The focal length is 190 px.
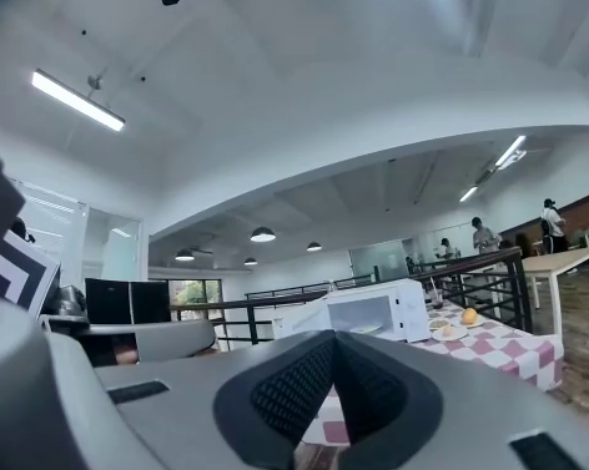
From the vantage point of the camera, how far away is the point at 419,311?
1.991 feet

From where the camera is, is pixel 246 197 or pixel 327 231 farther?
pixel 327 231

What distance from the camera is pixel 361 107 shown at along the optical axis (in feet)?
5.625

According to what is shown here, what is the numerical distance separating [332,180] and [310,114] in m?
2.150

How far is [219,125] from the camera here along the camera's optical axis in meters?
2.625

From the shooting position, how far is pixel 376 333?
72.8 centimetres

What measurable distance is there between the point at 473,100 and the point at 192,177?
372.4cm

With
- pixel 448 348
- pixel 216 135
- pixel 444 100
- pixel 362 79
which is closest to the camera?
pixel 448 348

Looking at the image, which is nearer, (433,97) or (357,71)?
(433,97)

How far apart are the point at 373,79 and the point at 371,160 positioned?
1143 millimetres

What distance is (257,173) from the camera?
2.094m

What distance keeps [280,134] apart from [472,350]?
2.443 metres

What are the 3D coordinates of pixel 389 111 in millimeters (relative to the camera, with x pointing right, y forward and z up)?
(937, 1565, 1303)

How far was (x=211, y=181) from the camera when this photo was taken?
2432 mm

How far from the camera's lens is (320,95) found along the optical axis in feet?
6.463

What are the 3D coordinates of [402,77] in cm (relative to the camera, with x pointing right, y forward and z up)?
(116.8, 156.3, 187.3)

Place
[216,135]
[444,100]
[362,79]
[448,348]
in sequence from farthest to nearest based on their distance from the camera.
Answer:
1. [216,135]
2. [362,79]
3. [444,100]
4. [448,348]

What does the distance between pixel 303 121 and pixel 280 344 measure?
7.681ft

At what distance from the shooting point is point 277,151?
6.710 ft

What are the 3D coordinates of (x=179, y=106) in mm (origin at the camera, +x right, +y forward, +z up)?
(-1767, 2315, 1830)

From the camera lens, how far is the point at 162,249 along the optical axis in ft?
16.748

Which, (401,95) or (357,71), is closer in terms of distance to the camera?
(401,95)

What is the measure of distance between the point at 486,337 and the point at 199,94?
356.2 centimetres
